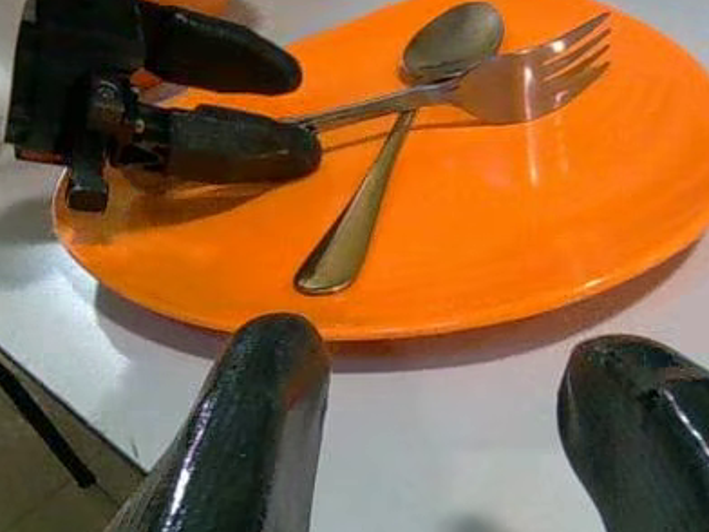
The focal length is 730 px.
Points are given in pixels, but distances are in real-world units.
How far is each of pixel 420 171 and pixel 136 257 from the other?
0.104 metres

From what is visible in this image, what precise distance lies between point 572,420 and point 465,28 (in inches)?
9.19

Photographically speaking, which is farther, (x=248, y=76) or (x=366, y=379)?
(x=248, y=76)

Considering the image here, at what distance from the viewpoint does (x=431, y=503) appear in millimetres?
165

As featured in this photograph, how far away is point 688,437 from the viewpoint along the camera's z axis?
0.068m

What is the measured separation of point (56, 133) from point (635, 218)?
0.631ft

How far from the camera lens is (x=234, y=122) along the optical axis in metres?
0.271

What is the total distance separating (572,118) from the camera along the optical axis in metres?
0.267

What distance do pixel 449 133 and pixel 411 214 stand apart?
5.1 cm

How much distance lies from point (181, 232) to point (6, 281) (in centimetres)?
6.7

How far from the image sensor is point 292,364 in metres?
0.085

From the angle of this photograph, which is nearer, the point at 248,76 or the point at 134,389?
the point at 134,389

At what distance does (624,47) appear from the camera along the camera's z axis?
0.274 meters

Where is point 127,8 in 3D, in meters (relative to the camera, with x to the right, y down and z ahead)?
(-0.074, -0.084, 0.248)

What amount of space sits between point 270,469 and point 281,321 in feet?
0.095

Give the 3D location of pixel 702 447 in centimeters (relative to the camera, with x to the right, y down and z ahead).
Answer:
(3.3, 1.7, 6.7)

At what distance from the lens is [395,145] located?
10.98 inches

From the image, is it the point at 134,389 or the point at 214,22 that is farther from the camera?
the point at 214,22

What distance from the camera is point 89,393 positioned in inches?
8.56

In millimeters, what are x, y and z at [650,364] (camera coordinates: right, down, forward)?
(34, 11, 82)

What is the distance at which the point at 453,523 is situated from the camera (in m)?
0.159
